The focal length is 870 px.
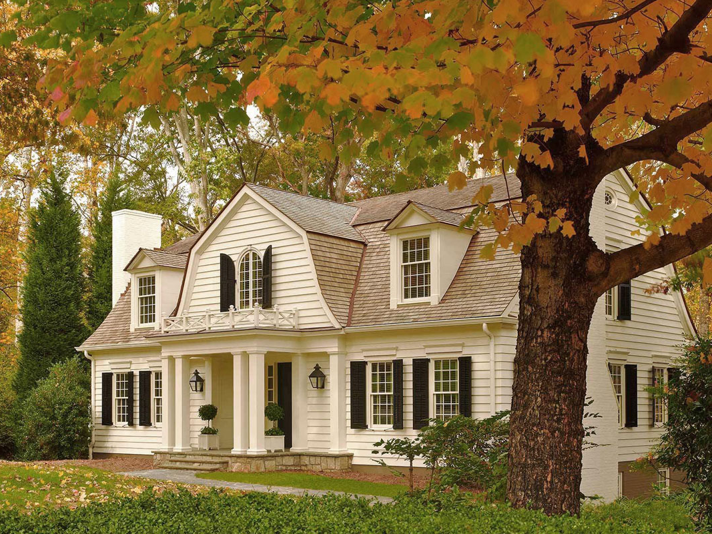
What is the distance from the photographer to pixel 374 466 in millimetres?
20058

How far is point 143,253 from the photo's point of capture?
25.5m

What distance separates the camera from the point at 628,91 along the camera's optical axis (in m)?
6.81

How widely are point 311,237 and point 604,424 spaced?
8126 millimetres

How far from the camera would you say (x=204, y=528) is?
5.89m

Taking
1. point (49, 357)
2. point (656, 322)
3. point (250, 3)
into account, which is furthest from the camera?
point (49, 357)

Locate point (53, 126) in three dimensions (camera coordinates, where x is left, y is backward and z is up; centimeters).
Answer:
(411, -1194, 191)

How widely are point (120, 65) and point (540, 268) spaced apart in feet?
12.3

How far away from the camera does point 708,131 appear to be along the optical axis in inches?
216

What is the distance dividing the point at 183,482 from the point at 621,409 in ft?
34.8

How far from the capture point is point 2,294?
36.2 meters

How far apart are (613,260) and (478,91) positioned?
84.4 inches

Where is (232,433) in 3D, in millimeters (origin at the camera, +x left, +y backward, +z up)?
(3363, -23809, -4537)

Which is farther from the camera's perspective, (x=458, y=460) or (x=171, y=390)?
(x=171, y=390)

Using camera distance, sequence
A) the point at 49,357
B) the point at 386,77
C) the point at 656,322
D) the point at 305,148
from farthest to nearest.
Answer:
the point at 305,148
the point at 49,357
the point at 656,322
the point at 386,77

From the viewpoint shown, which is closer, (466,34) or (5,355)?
(466,34)

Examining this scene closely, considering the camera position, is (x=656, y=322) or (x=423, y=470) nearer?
(x=423, y=470)

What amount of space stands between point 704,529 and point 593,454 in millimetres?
9697

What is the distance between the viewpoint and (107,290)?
1225 inches

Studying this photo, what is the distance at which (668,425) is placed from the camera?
10.3 metres

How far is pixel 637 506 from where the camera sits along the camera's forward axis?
12.8 meters

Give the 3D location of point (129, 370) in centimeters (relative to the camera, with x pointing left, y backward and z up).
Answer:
(670, -2594, -306)

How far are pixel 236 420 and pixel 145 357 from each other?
18.3 ft
